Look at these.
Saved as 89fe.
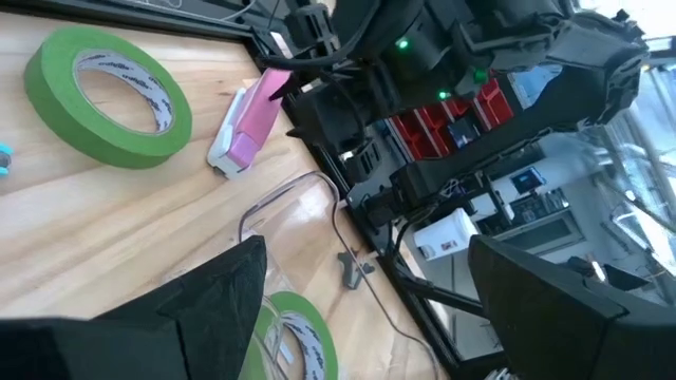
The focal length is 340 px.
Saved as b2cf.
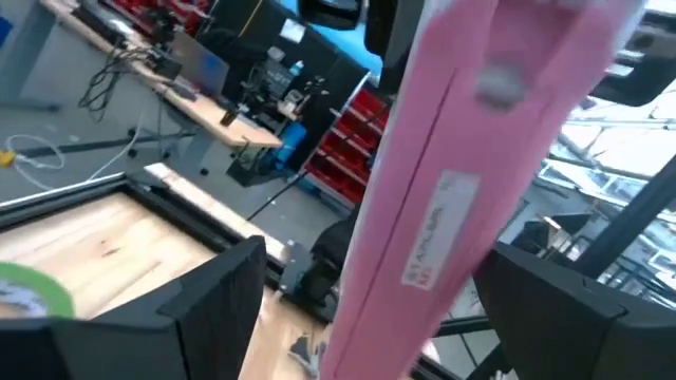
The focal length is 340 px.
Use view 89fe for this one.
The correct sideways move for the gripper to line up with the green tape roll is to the left.
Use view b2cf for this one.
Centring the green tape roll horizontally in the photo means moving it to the right.
